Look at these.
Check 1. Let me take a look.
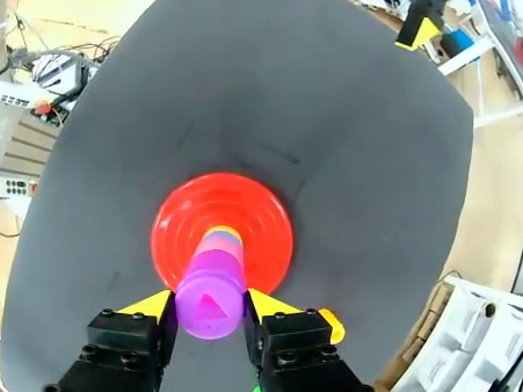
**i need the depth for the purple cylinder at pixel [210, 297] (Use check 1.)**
100 millimetres.

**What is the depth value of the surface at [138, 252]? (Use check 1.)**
281 millimetres.

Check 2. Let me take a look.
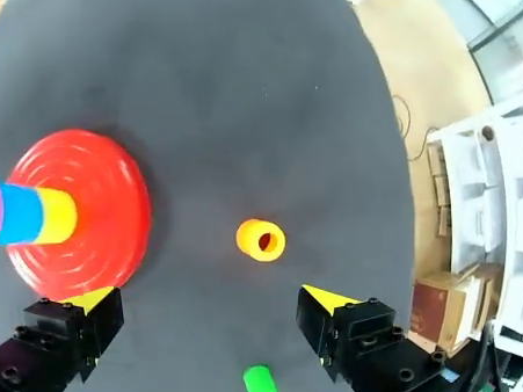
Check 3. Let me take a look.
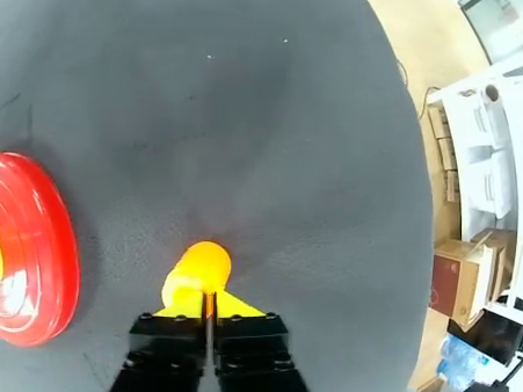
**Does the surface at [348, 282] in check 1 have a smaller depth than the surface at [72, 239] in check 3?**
No.

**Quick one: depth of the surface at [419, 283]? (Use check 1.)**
328 millimetres.

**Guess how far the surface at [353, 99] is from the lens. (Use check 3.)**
170 millimetres.

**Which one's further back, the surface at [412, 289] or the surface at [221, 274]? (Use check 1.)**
The surface at [412, 289].

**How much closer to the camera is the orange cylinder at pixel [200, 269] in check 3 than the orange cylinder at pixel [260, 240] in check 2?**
68 millimetres.

